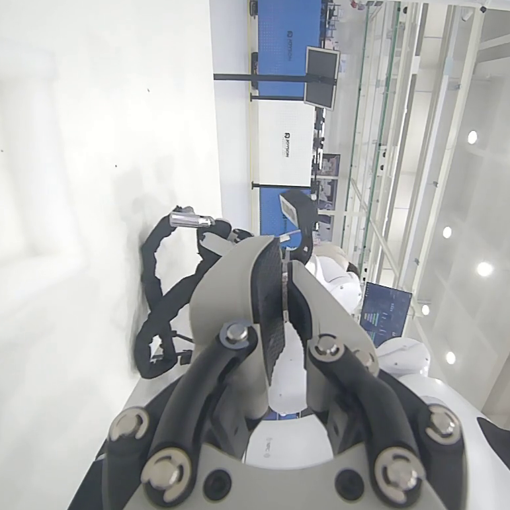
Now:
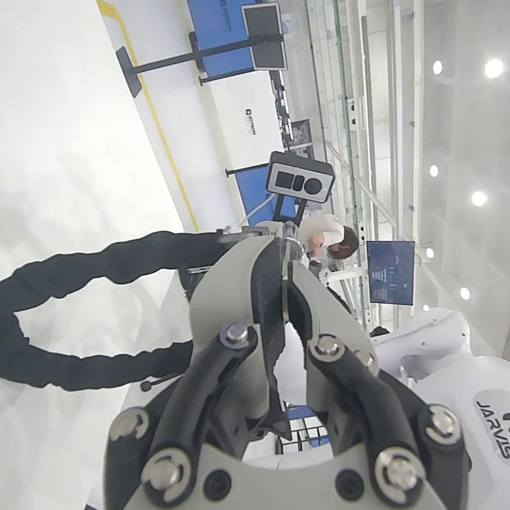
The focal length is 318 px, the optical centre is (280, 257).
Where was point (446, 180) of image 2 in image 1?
[456, 244]
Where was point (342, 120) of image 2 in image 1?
[371, 164]
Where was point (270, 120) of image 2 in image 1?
[305, 148]
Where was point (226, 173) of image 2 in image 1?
[252, 185]
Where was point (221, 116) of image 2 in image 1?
[262, 133]
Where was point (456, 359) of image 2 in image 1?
[414, 381]
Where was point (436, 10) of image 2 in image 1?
[483, 85]
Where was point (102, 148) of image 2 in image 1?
[188, 152]
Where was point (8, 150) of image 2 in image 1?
[143, 144]
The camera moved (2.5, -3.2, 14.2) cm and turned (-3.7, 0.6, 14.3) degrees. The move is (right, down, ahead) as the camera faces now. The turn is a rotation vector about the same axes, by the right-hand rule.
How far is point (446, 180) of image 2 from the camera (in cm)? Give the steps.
Same point in image 1: (456, 244)
Lens distortion: small
Without the rotation = (456, 244) rotated by (3.7, -0.6, -14.3) degrees = (442, 181)
Shift in x = 442 − 446 = -4 px, too small to triangulate
Estimated depth ≈ 457.6 cm
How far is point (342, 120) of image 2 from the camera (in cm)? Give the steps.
Same point in image 1: (371, 164)
Lens distortion: small
Without the rotation = (371, 164) rotated by (3.7, -0.6, -14.3) degrees = (341, 122)
Shift in y = 122 − 120 = 2 px, too small to triangulate
Estimated depth ≈ 497.2 cm
